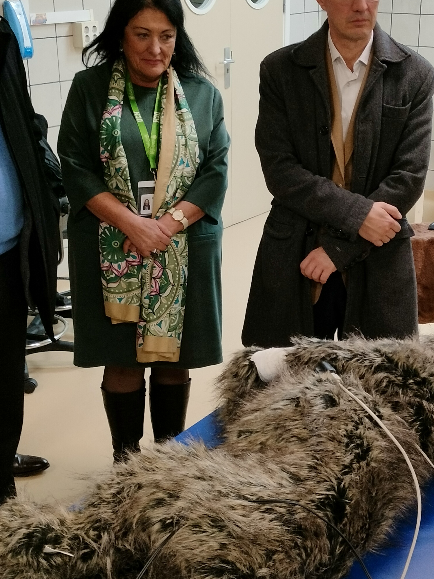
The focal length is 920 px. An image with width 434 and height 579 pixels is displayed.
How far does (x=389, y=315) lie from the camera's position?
237 cm

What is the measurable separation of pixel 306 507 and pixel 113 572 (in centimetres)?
29

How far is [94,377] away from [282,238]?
154 cm

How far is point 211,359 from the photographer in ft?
8.42

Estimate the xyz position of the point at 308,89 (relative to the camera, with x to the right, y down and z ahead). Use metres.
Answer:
(0.24, -0.52, 2.39)

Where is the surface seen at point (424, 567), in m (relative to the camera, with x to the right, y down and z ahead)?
(0.31, 0.42, 1.37)

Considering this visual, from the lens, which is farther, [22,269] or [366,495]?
[22,269]

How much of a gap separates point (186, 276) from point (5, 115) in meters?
0.66

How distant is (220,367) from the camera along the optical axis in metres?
3.80

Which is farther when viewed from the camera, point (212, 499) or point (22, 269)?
point (22, 269)

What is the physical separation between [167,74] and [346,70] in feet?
1.53

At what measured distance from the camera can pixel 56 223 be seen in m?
2.35

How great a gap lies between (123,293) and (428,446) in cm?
112

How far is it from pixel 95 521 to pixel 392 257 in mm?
1295

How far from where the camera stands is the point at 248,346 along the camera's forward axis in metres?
2.08

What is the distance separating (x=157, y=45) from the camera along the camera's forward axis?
2.32 m

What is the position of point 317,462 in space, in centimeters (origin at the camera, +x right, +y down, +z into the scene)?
(15, 26, 136)

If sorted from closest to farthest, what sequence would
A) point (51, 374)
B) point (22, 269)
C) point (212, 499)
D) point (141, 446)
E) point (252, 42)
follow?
point (212, 499), point (141, 446), point (22, 269), point (51, 374), point (252, 42)

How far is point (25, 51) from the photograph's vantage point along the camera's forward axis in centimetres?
378

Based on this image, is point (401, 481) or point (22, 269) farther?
point (22, 269)

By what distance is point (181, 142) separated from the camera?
2.43 meters

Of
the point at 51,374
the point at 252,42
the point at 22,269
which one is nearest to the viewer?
the point at 22,269

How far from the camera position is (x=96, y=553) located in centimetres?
128
